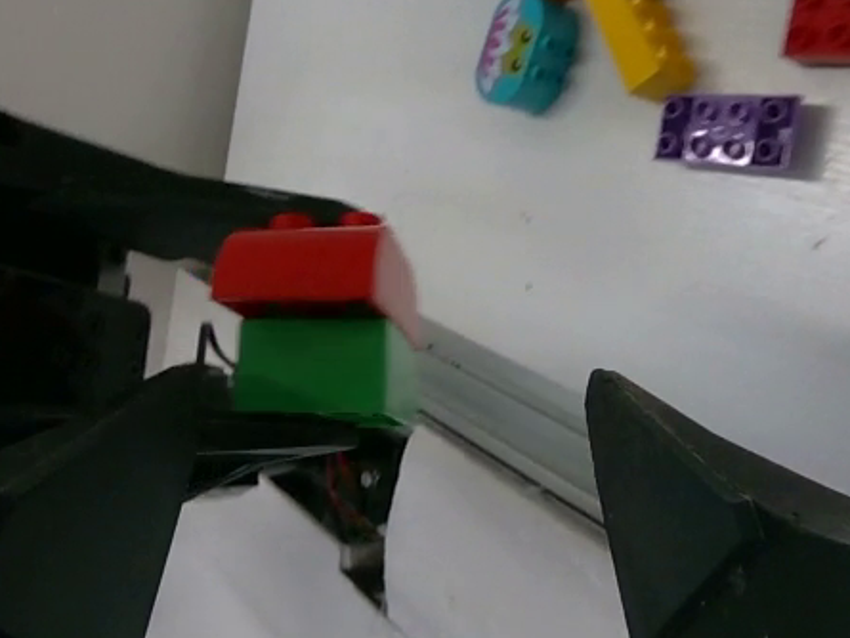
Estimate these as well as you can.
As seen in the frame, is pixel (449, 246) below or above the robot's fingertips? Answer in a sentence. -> Pixel (449, 246) appears above the robot's fingertips in the frame.
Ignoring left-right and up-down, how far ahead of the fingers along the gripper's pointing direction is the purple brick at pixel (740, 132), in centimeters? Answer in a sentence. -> Moving straight along its axis, the tool tip reaches the level of the purple brick at pixel (740, 132) after 17.9 cm.
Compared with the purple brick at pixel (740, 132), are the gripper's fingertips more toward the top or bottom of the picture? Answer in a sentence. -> The gripper's fingertips are nearer the bottom of the picture than the purple brick at pixel (740, 132).
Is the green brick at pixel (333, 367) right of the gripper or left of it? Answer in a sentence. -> The lateral correction needed for the green brick at pixel (333, 367) is to the left.
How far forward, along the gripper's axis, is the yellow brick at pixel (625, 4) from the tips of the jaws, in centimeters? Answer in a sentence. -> The forward offset of the yellow brick at pixel (625, 4) from the gripper's fingertips along the approach axis is 25.0 cm.
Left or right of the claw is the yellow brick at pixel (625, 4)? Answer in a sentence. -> For alignment with the yellow brick at pixel (625, 4), the direction of travel is right.
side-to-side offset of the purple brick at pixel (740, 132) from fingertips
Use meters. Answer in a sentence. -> The left/right displacement of the purple brick at pixel (740, 132) relative to the tool tip is 0.143 m to the right.
